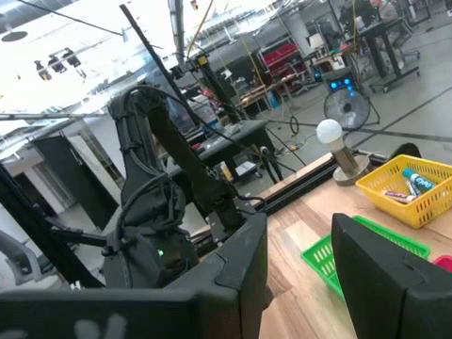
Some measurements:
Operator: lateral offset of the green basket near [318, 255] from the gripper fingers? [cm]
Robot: Roughly 6.2 cm right.
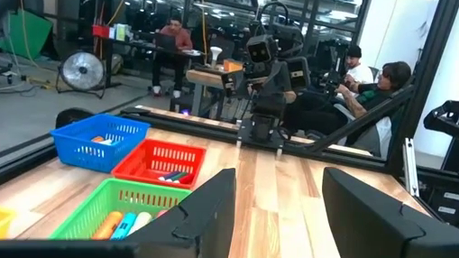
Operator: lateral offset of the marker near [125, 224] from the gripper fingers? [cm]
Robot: Roughly 16.7 cm left.
